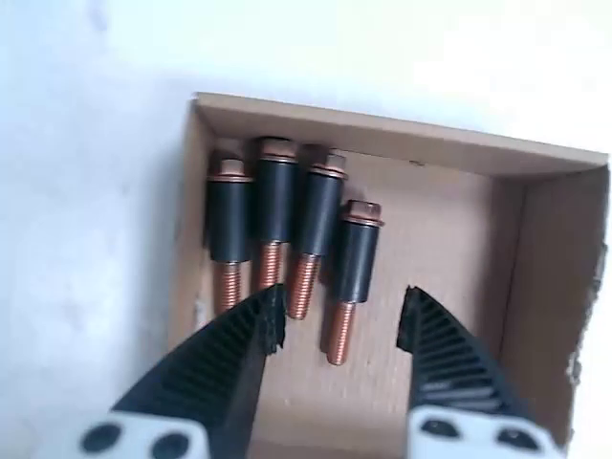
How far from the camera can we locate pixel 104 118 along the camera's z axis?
19.2 cm

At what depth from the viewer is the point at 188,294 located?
0.591ft

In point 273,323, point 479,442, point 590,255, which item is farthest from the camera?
point 590,255

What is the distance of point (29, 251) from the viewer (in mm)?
194

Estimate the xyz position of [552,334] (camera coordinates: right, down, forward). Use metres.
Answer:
(0.097, 0.043, 0.177)

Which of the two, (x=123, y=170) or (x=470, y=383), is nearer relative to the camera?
(x=470, y=383)

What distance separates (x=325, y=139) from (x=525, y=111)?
0.324ft

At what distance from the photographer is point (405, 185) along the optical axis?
202 millimetres

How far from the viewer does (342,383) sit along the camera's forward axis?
0.207 m

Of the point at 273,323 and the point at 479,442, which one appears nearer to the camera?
the point at 479,442

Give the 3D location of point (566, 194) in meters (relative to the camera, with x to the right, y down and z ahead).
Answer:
(0.103, -0.014, 0.177)

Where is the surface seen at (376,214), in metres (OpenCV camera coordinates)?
(0.027, -0.007, 0.188)

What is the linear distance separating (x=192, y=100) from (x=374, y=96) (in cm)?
8.7

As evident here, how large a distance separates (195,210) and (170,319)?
44mm

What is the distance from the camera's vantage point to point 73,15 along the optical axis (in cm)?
18.8

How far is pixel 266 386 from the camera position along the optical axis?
20.3cm

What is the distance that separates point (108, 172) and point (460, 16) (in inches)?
6.85

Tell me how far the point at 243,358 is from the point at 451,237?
0.447 feet

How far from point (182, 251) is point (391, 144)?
92 mm

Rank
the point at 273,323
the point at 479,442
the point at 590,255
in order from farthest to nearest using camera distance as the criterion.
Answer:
the point at 590,255
the point at 273,323
the point at 479,442

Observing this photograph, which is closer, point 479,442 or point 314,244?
point 479,442

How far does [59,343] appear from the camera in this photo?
0.646 ft

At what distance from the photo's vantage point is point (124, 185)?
19.4 cm
